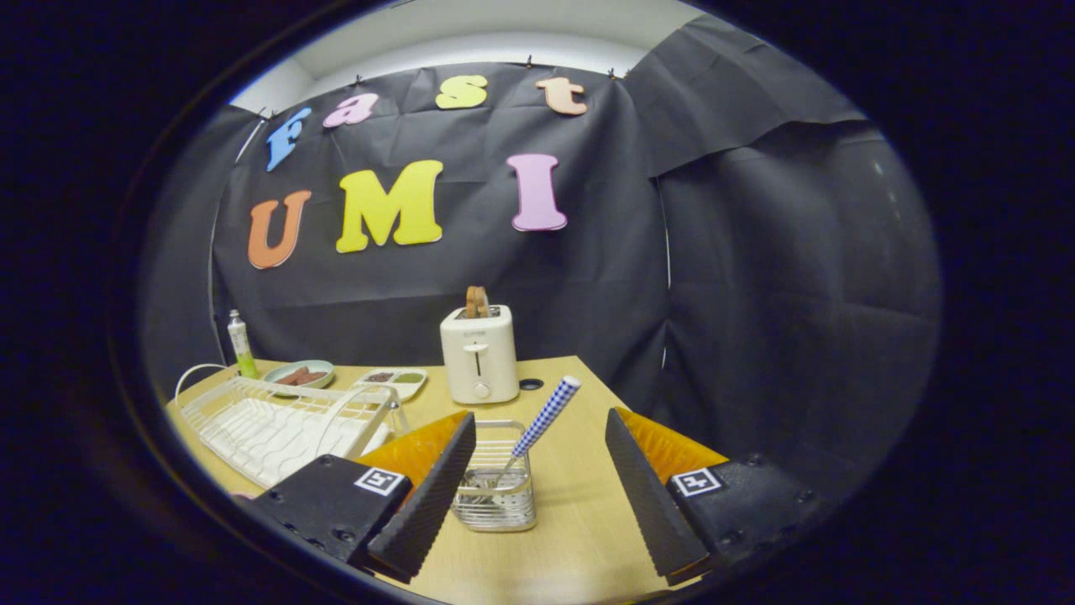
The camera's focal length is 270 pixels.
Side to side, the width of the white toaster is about 120 mm.
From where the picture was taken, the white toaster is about 412 mm away.
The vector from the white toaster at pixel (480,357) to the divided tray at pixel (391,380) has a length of 280 mm.
